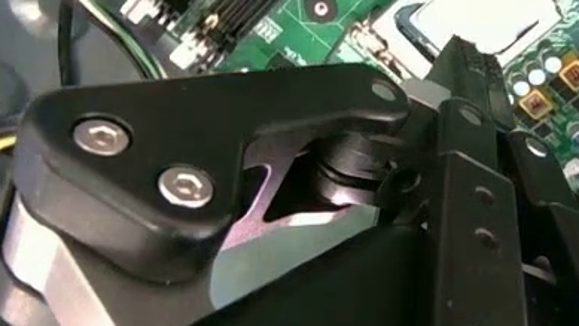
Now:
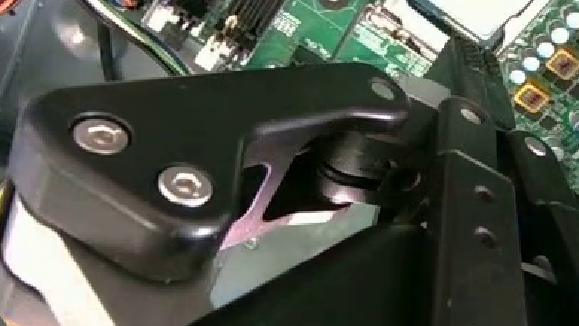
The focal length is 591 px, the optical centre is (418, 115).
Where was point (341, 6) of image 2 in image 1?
[327, 20]
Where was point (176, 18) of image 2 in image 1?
[155, 11]
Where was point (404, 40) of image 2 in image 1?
[386, 62]
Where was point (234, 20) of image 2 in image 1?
[215, 19]
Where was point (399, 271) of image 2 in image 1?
on the gripper
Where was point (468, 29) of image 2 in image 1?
hidden
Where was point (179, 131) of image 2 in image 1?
on the gripper
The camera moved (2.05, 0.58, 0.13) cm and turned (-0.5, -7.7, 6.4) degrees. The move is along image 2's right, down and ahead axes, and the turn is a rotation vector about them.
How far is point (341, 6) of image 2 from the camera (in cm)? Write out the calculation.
In image 1: (327, 20)
Lens distortion: small
With the camera's turn undone = (327, 20) rotated by (0.5, 7.7, -6.4) degrees = (397, 22)
Parallax in x = 397 - 341 = 56 px
Pixels from centre = 397 - 418 = -21 px
Depth = (focal length * move right - pixels from centre * move ahead) / parallax = (591 * 2.05 - (-21) * 0.13) / 56 = (1211.55 - (-2.73)) / 56 = 1214.28 / 56 = 21.7 cm
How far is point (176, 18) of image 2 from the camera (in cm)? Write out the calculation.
In image 1: (155, 11)
Lens distortion: small
With the camera's turn undone = (155, 11) rotated by (0.5, 7.7, -6.4) degrees = (235, 35)
Parallax in x = 235 - 176 = 59 px
Pixels from centre = 235 - 418 = -183 px
Depth = (focal length * move right - pixels from centre * move ahead) / parallax = (591 * 2.05 - (-183) * 0.13) / 59 = (1211.55 - (-23.79)) / 59 = 1235.34 / 59 = 20.9 cm
